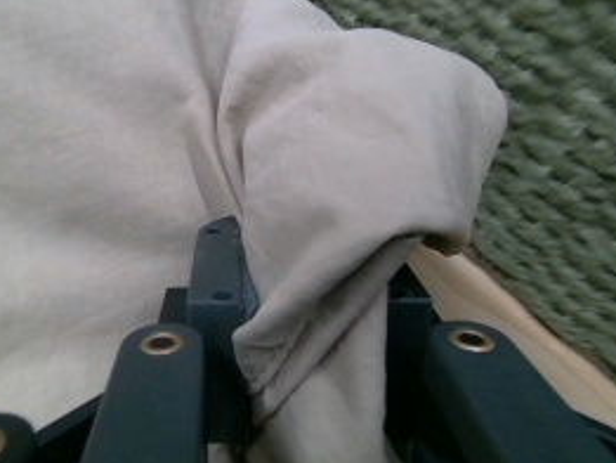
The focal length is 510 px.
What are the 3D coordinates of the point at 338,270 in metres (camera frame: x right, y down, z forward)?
(0.004, 0.005, 0.074)

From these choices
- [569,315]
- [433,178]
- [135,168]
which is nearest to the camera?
[433,178]

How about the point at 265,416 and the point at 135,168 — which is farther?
the point at 135,168

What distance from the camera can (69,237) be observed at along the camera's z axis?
0.421 feet

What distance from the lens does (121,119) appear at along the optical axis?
0.141 m

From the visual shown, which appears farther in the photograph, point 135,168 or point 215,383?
point 135,168

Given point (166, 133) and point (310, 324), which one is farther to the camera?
point (166, 133)

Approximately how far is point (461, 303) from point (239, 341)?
129 millimetres

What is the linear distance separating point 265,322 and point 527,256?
12.5 cm

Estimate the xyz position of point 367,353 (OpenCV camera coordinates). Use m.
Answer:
(0.008, 0.018, 0.076)

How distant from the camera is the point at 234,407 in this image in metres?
0.080

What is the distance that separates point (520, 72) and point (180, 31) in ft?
0.326

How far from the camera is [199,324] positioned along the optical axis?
77mm

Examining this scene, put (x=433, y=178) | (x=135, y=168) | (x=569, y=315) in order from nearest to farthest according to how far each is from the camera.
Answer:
1. (x=433, y=178)
2. (x=135, y=168)
3. (x=569, y=315)

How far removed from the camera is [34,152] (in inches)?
5.19

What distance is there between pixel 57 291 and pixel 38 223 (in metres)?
0.021

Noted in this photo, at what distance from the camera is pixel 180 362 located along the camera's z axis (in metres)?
0.065

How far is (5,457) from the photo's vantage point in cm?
5.2

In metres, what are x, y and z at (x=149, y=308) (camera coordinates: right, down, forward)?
(-0.040, 0.019, 0.125)

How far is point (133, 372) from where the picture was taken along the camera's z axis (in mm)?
63

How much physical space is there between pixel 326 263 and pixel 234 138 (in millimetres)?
59

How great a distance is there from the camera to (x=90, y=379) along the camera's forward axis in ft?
0.357

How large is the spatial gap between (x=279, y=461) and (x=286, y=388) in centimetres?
1.2
